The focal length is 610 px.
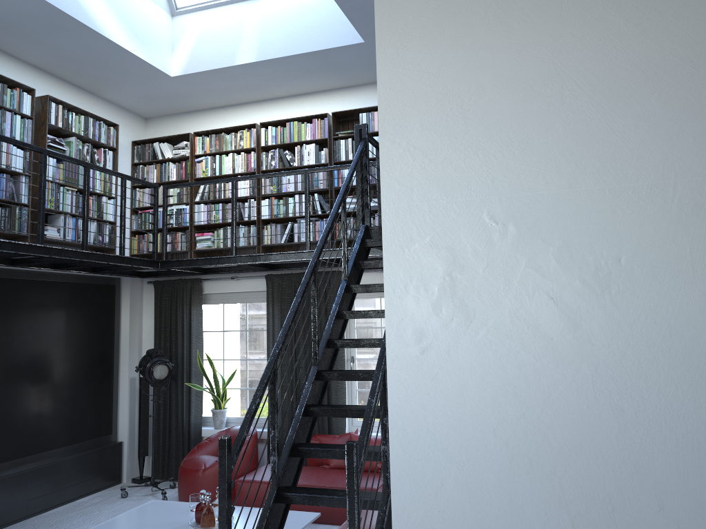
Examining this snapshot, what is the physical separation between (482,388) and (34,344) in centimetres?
578

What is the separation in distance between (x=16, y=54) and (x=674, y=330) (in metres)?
6.42

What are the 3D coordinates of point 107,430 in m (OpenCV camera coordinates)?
(-2.87, 2.22, 7.13)

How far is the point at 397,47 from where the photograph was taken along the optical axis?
201cm

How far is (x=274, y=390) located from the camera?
299cm

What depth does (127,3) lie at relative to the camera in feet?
19.9

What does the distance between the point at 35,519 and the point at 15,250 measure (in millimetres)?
2846

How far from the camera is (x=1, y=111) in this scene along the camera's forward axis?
18.4 feet

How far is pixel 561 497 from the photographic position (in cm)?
169

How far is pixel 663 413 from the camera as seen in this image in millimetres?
1637

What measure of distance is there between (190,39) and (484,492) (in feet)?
20.0

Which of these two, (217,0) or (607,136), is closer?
(607,136)

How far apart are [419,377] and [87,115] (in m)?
6.03

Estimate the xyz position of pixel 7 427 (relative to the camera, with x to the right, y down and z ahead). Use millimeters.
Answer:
(-3323, 1803, 5872)

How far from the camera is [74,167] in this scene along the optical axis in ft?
21.0

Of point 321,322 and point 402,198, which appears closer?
point 402,198

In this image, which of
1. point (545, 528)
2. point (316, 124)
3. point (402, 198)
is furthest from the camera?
point (316, 124)

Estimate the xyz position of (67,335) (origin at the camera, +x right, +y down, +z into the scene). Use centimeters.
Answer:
(-311, 105, 667)

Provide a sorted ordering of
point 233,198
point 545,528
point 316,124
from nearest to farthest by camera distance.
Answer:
point 545,528 < point 233,198 < point 316,124

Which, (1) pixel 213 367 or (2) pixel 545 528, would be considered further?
(1) pixel 213 367

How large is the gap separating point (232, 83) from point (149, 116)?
1.64 metres

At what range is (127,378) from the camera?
24.2 ft

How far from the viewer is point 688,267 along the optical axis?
1.66m
